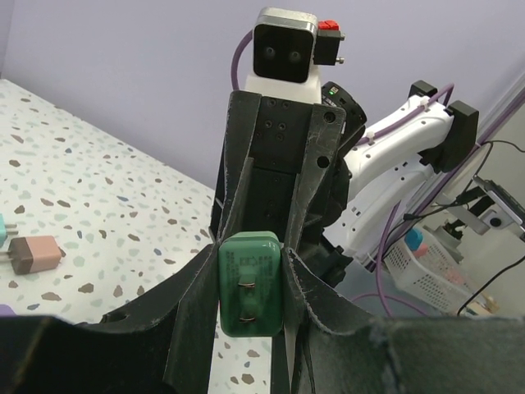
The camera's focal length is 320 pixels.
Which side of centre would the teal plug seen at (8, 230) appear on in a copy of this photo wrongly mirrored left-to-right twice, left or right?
left

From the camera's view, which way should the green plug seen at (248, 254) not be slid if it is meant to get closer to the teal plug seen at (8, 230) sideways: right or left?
right

